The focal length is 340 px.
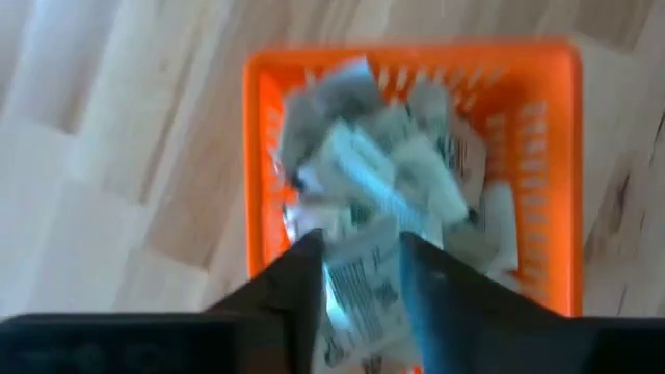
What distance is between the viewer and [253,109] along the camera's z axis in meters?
0.117

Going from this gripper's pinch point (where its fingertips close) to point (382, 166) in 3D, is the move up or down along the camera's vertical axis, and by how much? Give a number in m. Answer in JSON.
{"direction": "up", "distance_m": 0.028}

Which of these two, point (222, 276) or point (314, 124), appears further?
point (222, 276)

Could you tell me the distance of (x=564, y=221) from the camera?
0.370 feet

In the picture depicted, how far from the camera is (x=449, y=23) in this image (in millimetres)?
168

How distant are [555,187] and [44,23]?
25.3cm

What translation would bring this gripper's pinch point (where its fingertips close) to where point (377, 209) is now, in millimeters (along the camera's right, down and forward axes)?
(6, -12, 15)

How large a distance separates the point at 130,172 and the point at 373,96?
0.444ft

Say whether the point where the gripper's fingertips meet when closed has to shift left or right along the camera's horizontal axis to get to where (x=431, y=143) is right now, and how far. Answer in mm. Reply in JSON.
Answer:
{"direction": "right", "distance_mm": 26}

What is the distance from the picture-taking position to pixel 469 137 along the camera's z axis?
0.449ft

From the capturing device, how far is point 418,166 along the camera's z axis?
12.3 cm

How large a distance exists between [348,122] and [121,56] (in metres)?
0.134

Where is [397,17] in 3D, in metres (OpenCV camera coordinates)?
(0.032, -0.088, 0.169)

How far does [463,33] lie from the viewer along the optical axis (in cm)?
16.8

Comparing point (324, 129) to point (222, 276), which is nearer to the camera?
point (324, 129)

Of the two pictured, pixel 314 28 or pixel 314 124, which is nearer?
pixel 314 124

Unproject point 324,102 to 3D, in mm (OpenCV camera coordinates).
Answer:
(-4, -32, 122)

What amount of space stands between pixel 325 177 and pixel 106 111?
132 mm

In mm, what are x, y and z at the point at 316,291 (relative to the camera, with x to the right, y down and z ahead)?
(-5, 26, 87)

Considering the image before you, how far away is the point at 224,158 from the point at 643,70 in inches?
8.43

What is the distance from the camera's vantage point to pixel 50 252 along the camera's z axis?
0.587 ft

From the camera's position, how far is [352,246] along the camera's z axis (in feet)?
0.396

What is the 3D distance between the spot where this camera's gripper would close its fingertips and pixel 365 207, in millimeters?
21

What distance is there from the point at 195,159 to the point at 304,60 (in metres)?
0.090

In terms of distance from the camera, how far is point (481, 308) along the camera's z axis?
0.200 ft
